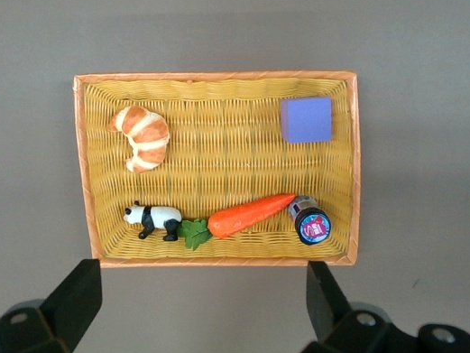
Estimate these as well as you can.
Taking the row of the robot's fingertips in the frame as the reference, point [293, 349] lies below it.
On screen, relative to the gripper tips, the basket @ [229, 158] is higher.
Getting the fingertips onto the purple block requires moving 12.2 cm to the right, 7.7 cm up and 33.0 cm forward.
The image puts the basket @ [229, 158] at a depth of 55.5 cm.
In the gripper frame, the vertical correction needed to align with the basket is 1.3 cm up.
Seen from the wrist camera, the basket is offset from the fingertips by 1.6 cm to the right.
